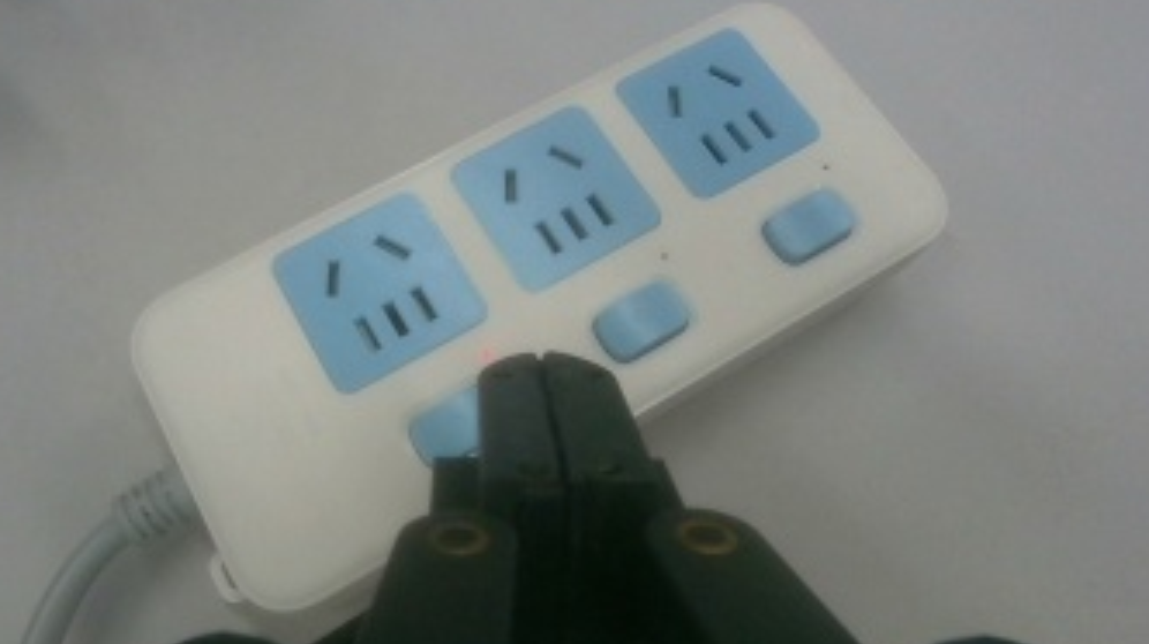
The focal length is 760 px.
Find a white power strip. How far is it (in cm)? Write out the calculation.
Pixel: (655, 219)
Edges: (189, 476), (879, 114)
Apparent span = √((879 - 189)² + (476 - 114)²) = 779 px
Actual span ≈ 16.3 cm
Distance from the camera = focal length · actual span / apparent span = 760 · 16.3 / 779 = 15.9 cm
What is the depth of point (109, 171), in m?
0.193
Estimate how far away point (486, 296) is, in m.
0.151
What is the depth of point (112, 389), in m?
0.176
